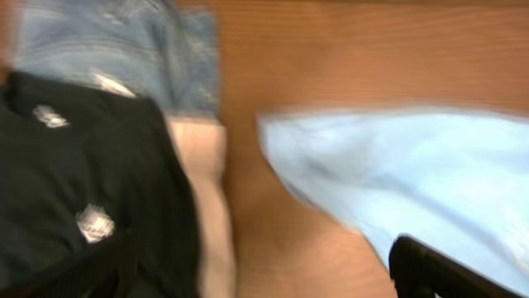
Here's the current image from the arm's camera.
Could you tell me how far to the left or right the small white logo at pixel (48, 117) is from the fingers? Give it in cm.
left 20.4 cm
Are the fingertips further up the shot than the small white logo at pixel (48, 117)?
no
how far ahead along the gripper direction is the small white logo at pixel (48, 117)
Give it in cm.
~16.6 cm
